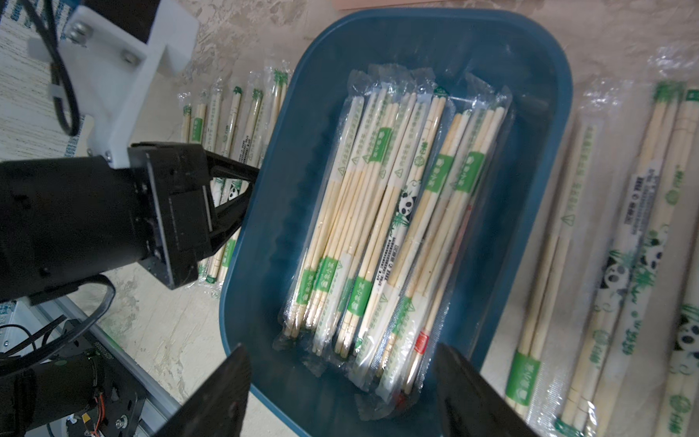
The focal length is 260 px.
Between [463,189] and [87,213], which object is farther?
[463,189]

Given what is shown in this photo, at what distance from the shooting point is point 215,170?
17.0 cm

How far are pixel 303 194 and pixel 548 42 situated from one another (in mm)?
177

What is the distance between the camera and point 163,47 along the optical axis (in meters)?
0.137

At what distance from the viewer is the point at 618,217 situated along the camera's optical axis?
0.160 m

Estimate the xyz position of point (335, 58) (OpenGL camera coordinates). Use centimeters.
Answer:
(-1.1, 11.1, -19.6)

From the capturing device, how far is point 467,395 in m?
0.077

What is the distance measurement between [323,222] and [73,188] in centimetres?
14.9

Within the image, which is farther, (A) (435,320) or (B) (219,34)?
(B) (219,34)

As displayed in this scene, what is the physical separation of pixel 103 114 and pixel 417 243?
200 millimetres

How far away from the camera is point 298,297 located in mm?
218

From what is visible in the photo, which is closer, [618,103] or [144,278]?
[618,103]

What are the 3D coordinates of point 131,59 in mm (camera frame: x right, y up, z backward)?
(-111, 75, -131)

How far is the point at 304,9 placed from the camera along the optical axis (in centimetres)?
28.1

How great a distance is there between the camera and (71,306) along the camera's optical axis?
390 millimetres

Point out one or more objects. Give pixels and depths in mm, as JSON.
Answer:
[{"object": "dark teal storage box", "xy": [562, 107], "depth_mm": 124}]

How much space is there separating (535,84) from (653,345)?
0.149 meters

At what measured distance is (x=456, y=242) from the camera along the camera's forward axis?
0.615ft
